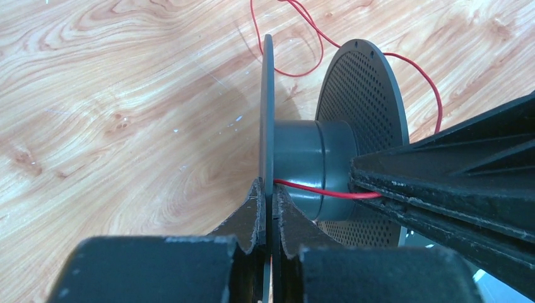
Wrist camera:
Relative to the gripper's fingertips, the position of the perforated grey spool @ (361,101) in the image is higher.
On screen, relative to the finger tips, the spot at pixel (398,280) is lower.
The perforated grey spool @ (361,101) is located 7.3 cm from the end effector's fingertips.
